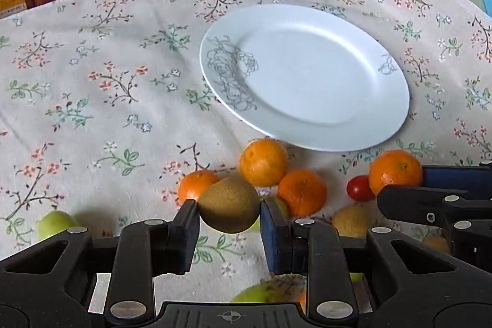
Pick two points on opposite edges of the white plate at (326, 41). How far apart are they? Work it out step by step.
Real size: about 20.5 cm
Edges: (201, 40), (408, 113)
Apparent size = sqrt((408 - 201)^2 + (113 - 40)^2) = 219 px
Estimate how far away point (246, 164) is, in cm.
23.7
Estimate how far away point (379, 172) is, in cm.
18.7
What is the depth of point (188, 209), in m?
0.14
